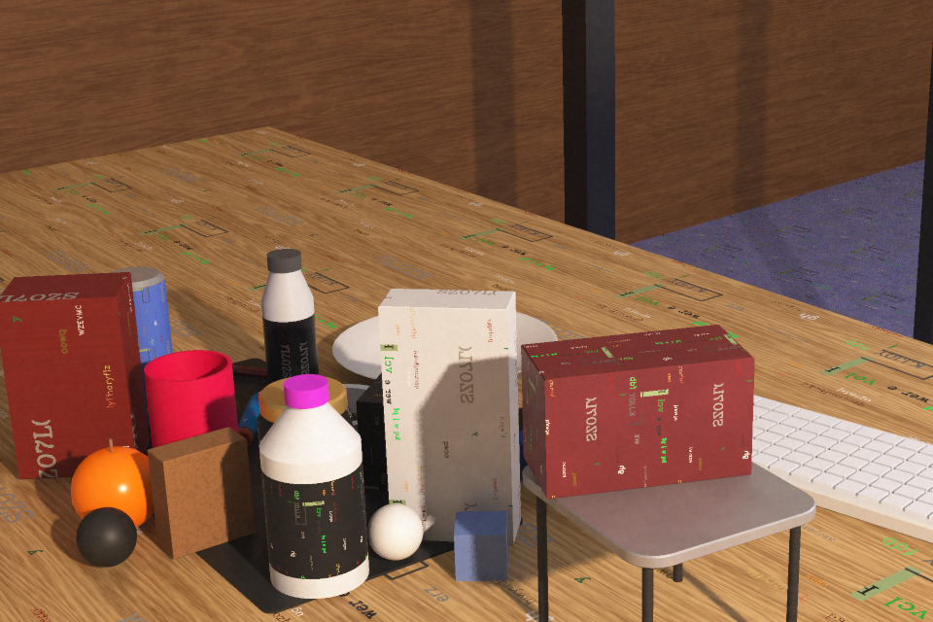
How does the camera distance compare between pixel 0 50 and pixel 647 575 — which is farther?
pixel 0 50

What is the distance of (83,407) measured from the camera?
48.44 inches

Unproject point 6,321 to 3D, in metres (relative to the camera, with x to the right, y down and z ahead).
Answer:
(-0.359, 0.008, 1.204)

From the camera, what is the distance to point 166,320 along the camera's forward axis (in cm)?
132.1

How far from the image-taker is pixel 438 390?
1.08 meters

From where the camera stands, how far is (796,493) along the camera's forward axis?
3.078 feet

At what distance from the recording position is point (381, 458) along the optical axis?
3.930ft

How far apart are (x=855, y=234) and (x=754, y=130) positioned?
0.49 meters

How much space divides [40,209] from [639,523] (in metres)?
1.34

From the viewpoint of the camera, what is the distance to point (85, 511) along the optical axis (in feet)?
3.71

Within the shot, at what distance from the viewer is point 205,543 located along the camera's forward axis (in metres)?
1.12

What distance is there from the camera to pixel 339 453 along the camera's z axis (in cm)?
102.8

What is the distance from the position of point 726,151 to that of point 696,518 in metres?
4.11

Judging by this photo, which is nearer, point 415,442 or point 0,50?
point 415,442

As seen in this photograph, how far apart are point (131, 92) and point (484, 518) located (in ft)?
8.84

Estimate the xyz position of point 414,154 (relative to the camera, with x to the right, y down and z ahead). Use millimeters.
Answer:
(-139, -420, 4133)

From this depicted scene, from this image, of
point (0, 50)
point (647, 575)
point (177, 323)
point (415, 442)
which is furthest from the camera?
point (0, 50)
